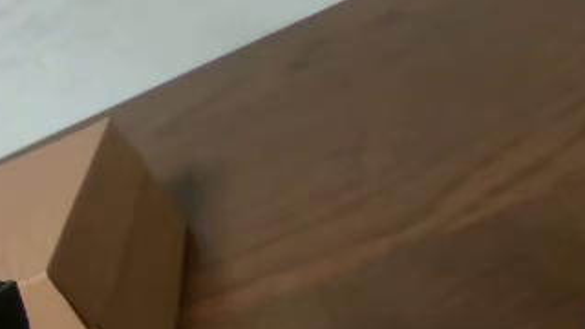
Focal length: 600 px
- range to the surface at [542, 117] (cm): 35
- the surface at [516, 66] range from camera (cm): 40
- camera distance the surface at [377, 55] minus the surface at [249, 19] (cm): -11
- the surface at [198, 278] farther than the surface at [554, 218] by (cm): 8
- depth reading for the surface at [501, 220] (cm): 31
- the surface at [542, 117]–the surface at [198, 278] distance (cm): 23
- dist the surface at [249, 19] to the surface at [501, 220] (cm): 38
